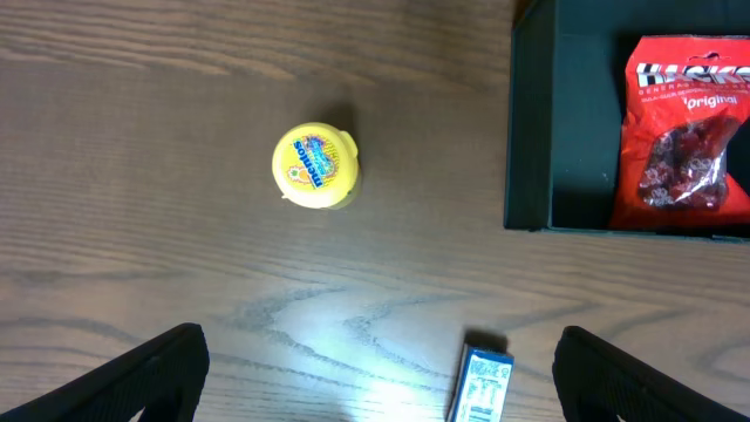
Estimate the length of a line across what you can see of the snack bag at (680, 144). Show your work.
Real size ≈ 14.7 cm
Edges: (680, 36), (680, 226)
Size in pixels = 226 - 36 = 190 px
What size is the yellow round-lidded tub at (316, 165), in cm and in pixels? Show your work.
Real size ≈ 5.6 cm
Edges: (272, 165), (358, 165)
Size in pixels = 358 - 272 = 86 px
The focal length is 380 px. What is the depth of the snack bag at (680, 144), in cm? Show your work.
Depth = focal length × real size / size in pixels = 380 × 14.7 / 190 = 29.4 cm
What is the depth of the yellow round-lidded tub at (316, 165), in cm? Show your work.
Depth = focal length × real size / size in pixels = 380 × 5.6 / 86 = 24.7 cm
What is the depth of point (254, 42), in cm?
34.3
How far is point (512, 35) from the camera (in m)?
0.339
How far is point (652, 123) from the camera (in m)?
0.302
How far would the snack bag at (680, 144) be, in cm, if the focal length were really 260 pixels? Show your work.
Depth = focal length × real size / size in pixels = 260 × 14.7 / 190 = 20.1 cm
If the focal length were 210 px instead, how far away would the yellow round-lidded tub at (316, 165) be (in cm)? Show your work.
Depth = focal length × real size / size in pixels = 210 × 5.6 / 86 = 13.7 cm
